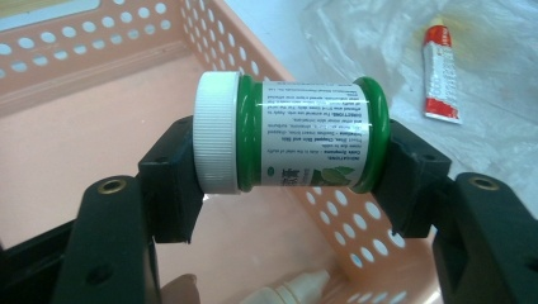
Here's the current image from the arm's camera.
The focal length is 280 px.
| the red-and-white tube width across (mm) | 27 |
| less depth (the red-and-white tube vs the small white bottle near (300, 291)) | small white bottle |
